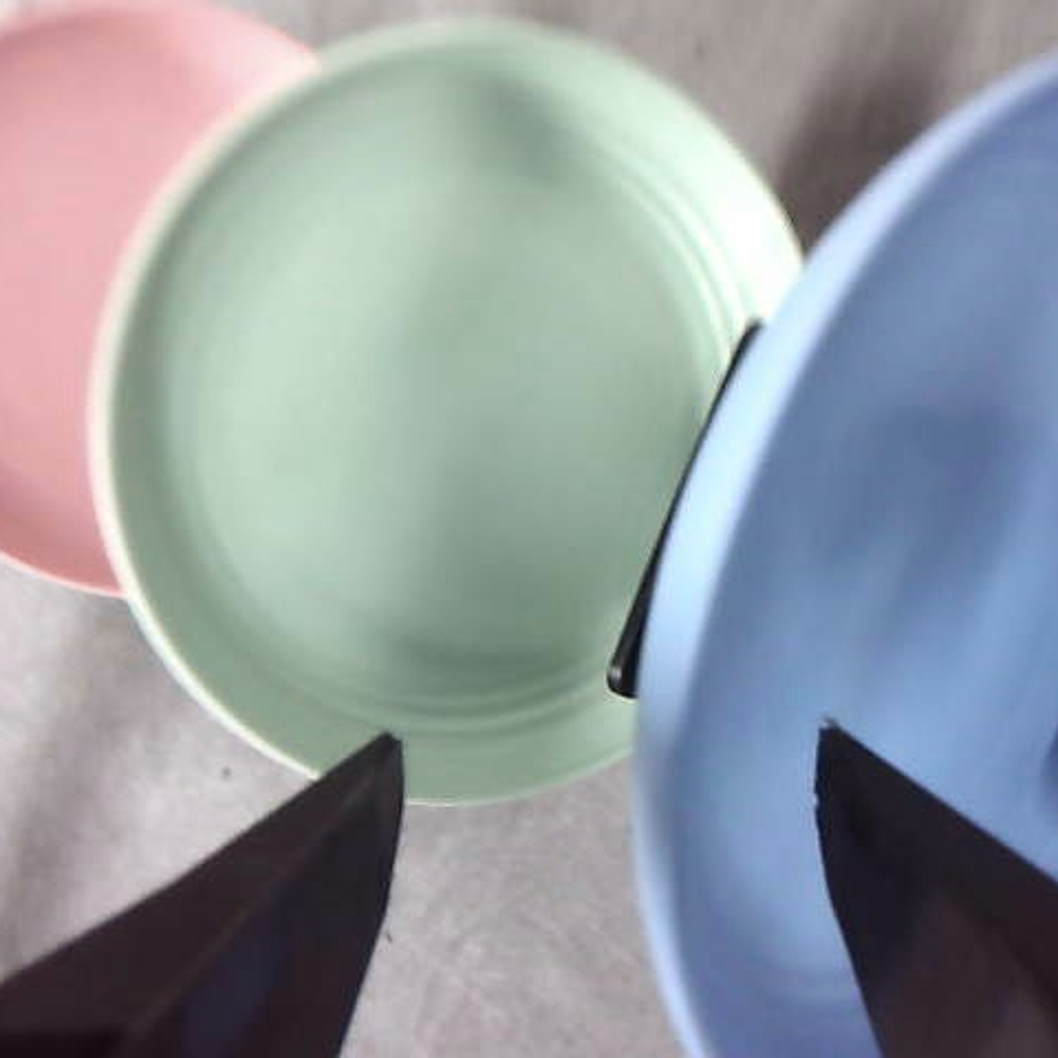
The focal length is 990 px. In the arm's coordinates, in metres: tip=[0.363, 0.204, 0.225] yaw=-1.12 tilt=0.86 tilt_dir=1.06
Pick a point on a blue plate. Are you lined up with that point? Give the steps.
Blue plate: at (942, 552)
Where the gripper would land if lowered vertically: (686, 773)
Gap right in the image ≈ 0.023 m
Gap up in the image ≈ 0.043 m
Image right, in the arm's axes = (cos(yaw), sin(yaw)) = (cos(-1.12), sin(-1.12)) = (0.436, -0.900)
Image up, in the arm's axes = (-sin(yaw), cos(yaw)) = (0.900, 0.436)
Move = gap right · image right + gap up · image up = 0.023 · (0.436, -0.900) + 0.043 · (0.900, 0.436) = (0.049, -0.002) m
Goal = tip + move = (0.363, 0.204) + (0.049, -0.002) = (0.412, 0.202) m
Distance to move = √(0.049² + (-0.002)²) = 0.049 m
Lined up (within 0.02 m)? 0.049 ≥ 0.02, so no
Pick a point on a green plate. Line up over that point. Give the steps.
Green plate: at (433, 422)
Where the gripper would land if lowered vertically: (686, 773)
Gap right in the image ≈ -0.102 m
Gap up in the image ≈ 0.095 m
Image right, in the arm's axes = (cos(yaw), sin(yaw)) = (cos(-1.12), sin(-1.12)) = (0.436, -0.900)
Image up, in the arm's axes = (-sin(yaw), cos(yaw)) = (0.900, 0.436)
Move = gap right · image right + gap up · image up = -0.102 · (0.436, -0.900) + 0.095 · (0.900, 0.436) = (0.041, 0.133) m
Goal = tip + move = (0.363, 0.204) + (0.041, 0.133) = (0.404, 0.337) m
Distance to move = √(0.041² + 0.133²) = 0.139 m
Lined up already (within 0.02 m)? 0.139 ≥ 0.02, so no
